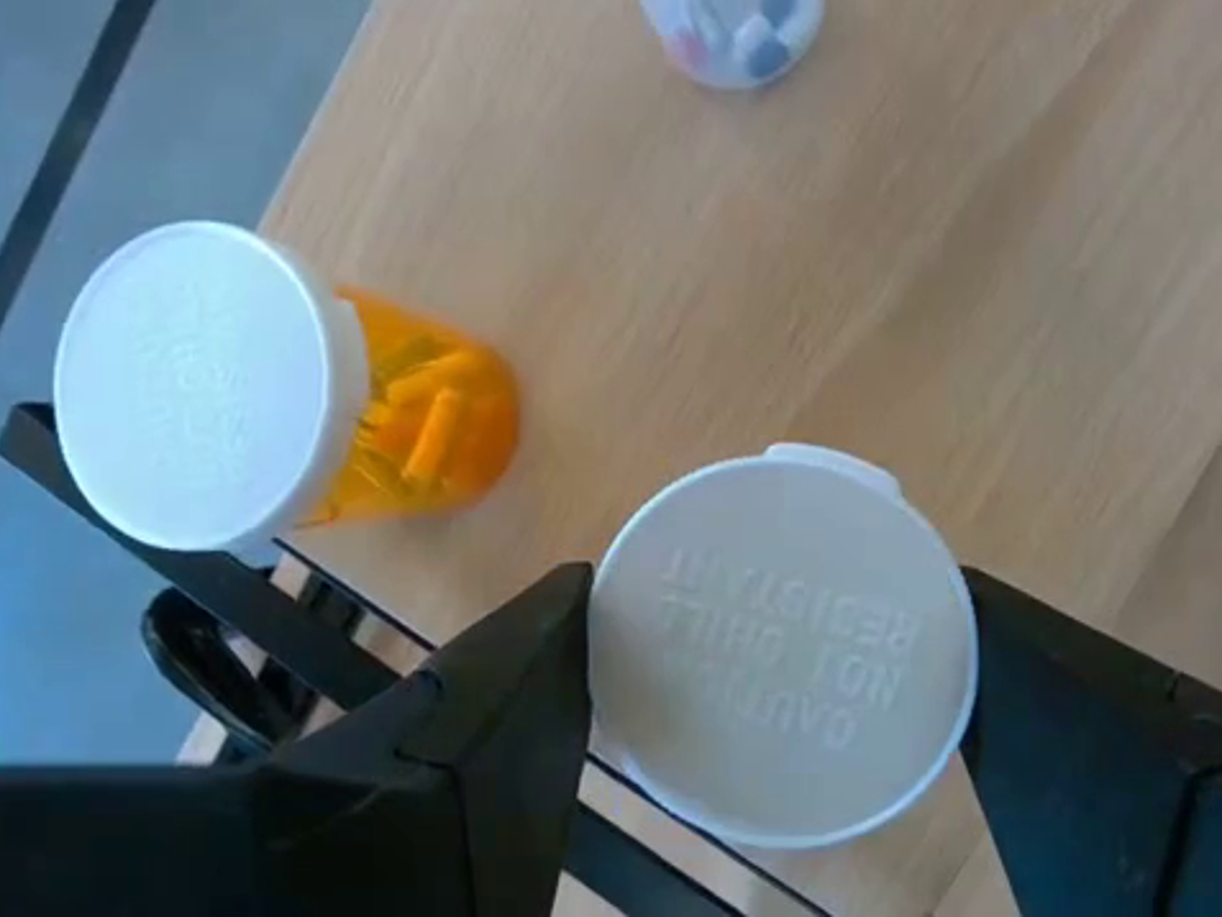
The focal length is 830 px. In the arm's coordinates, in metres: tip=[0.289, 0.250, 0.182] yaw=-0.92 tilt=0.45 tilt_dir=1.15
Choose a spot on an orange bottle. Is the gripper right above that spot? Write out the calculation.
Orange bottle: pixel (270, 390)
Spot straight below the gripper: (784, 607)
Gap right in the picture ≈ -0.063 m
Gap up in the picture ≈ 0.028 m
Picture right, in the arm's axes = (cos(yaw), sin(yaw)) = (cos(-0.92), sin(-0.92)) = (0.606, -0.796)
Picture up, in the arm's axes = (-sin(yaw), cos(yaw)) = (0.796, 0.606)
Move = gap right · picture right + gap up · picture up = -0.063 · (0.606, -0.796) + 0.028 · (0.796, 0.606) = (-0.016, 0.067) m
Goal = tip + move = (0.289, 0.250) + (-0.016, 0.067) = (0.273, 0.317) m
Distance to move = √((-0.016)² + 0.067²) = 0.069 m
Lined up (within 0.02 m)? 0.069 ≥ 0.02, so no
